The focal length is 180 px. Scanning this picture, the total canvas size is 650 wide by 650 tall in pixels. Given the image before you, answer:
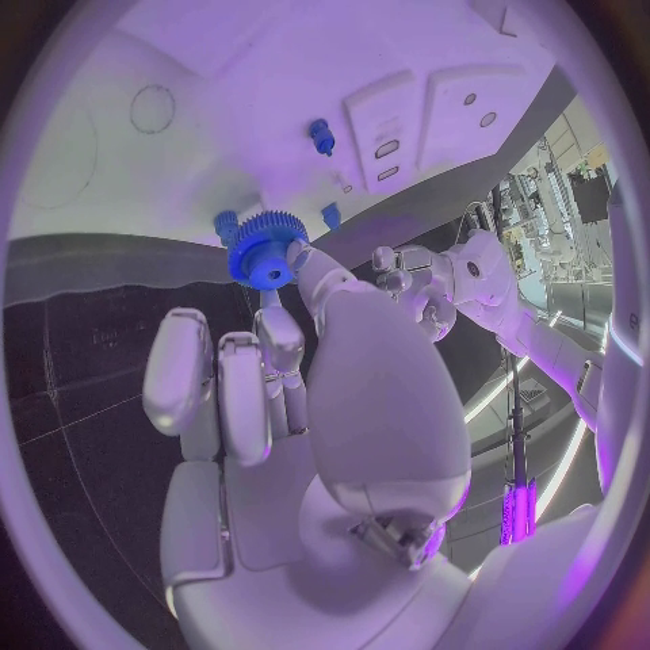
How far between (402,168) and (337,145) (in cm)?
8.7

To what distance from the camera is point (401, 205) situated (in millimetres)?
261

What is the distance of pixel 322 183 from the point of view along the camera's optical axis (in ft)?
0.51

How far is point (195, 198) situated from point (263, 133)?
0.06 metres

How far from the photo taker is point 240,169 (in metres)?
0.10

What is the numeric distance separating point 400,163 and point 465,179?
197 millimetres

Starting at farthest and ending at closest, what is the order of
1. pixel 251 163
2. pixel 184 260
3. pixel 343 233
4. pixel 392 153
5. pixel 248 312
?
1. pixel 248 312
2. pixel 343 233
3. pixel 184 260
4. pixel 392 153
5. pixel 251 163

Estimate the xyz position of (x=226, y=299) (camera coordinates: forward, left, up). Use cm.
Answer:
(65.6, 35.7, 7.5)

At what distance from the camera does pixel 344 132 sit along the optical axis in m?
0.10

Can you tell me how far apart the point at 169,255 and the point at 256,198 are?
10.6cm

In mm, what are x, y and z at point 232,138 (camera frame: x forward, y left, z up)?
(79, 51, 88)

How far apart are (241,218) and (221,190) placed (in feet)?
0.14

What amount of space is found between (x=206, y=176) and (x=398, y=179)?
0.20 metres

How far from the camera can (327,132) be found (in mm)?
92

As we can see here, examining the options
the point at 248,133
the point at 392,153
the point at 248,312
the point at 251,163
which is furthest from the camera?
the point at 248,312

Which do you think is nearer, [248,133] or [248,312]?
[248,133]

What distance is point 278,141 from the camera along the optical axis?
96 mm

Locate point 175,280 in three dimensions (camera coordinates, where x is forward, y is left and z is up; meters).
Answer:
(0.195, 0.189, 0.046)

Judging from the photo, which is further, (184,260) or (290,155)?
(184,260)

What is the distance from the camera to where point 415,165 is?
15.9 cm

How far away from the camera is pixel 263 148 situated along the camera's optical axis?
96mm

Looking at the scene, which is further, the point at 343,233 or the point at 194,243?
the point at 343,233

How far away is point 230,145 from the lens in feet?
0.27
